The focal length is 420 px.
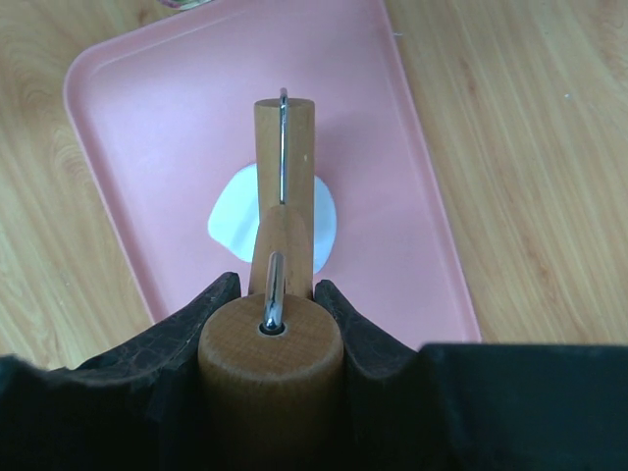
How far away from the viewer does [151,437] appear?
0.065 m

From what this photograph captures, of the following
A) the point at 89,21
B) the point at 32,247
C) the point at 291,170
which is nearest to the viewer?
the point at 291,170

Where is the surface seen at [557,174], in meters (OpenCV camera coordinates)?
(0.174, -0.044, 0.307)

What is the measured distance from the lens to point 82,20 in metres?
0.276

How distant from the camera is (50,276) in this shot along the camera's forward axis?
301mm

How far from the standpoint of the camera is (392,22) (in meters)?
0.287

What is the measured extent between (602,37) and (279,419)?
34.0cm

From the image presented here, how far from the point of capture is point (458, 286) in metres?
0.315

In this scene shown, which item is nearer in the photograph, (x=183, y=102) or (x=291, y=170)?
(x=291, y=170)

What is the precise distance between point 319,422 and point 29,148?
0.302m

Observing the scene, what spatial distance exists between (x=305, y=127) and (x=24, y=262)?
243 millimetres

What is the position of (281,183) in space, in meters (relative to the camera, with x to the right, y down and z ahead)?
(-0.015, -0.024, 0.193)

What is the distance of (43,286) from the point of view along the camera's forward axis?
30.2 centimetres

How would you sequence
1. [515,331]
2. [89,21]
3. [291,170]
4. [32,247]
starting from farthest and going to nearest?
[515,331]
[32,247]
[89,21]
[291,170]

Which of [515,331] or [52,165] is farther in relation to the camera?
[515,331]

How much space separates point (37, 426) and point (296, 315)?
6.1 centimetres

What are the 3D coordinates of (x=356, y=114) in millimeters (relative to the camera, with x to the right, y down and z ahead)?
(29, -84, 293)

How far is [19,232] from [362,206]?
0.251m

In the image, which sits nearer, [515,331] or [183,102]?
[183,102]

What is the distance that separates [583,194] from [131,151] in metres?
0.324

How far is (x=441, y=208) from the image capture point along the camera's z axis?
306 mm

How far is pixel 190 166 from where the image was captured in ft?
0.961

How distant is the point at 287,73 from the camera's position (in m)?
0.287
